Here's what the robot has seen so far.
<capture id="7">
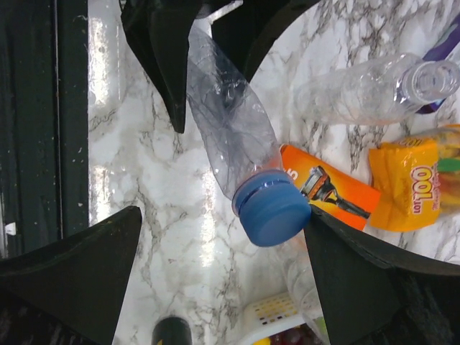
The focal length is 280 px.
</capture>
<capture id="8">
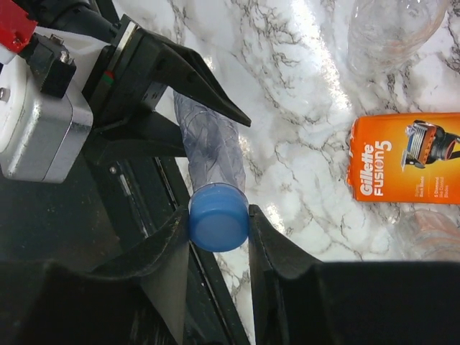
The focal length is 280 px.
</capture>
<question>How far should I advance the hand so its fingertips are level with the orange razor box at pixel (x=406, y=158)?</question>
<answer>It's 13.4 centimetres.</answer>
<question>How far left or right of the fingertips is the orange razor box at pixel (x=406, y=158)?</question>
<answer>Approximately 20.4 centimetres right.</answer>
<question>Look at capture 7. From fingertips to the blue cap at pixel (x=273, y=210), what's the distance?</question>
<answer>Around 4.0 centimetres, I'd say.</answer>
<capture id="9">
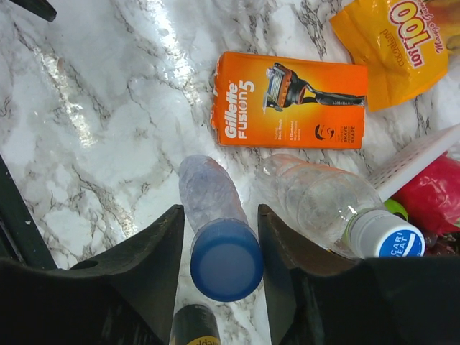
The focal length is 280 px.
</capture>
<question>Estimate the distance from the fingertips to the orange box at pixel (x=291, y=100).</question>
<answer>approx 21.4 centimetres</answer>
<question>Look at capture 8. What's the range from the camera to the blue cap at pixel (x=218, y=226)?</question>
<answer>Estimated at 13.7 centimetres.</answer>
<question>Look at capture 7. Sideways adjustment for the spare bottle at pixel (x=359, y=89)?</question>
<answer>12.4 centimetres right, roughly.</answer>
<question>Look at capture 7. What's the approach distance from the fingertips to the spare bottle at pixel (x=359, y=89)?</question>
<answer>The spare bottle at pixel (x=359, y=89): 14.2 centimetres.</answer>
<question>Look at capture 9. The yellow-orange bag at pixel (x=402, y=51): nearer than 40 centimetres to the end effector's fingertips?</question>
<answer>Yes.</answer>
